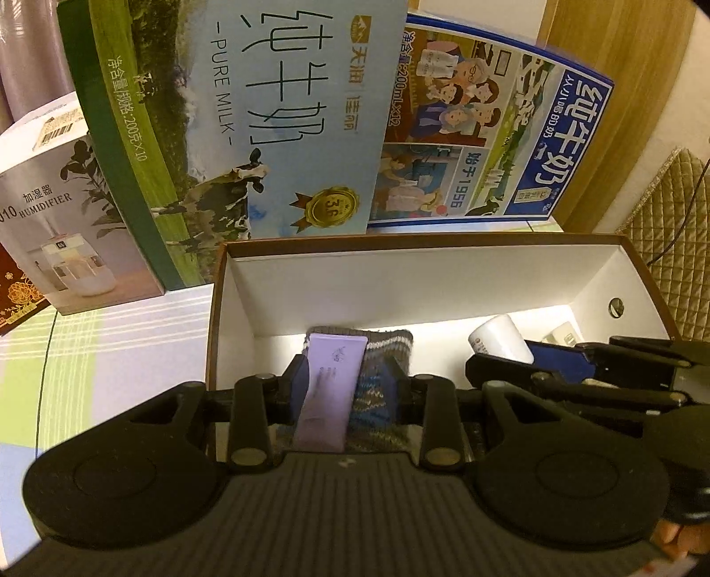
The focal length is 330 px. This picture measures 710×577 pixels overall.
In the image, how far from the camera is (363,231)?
1.020ft

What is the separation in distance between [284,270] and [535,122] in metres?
0.289

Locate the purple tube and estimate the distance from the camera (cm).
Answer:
(328, 391), 20.5 cm

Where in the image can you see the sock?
(377, 391)

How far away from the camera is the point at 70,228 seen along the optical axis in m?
0.187

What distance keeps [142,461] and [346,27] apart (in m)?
0.211

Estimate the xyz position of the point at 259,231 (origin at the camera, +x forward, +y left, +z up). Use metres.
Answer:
(0.265, 0.072, 0.041)

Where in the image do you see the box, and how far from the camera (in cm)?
(399,284), 23.3 cm

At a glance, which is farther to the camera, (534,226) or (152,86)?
(534,226)

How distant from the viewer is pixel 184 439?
61 millimetres

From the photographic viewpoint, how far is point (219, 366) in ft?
0.493

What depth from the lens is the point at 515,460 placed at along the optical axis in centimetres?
5.4

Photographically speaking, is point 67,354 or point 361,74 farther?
point 67,354

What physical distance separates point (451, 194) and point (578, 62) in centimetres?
22.3

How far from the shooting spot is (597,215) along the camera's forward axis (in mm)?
682

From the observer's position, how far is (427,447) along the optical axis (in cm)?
6.3

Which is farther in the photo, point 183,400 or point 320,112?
point 320,112

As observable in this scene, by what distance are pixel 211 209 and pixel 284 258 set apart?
0.276 ft

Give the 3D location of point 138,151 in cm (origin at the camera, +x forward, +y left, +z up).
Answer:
(16.8, 13.2, 8.3)

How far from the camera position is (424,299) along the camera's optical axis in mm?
254
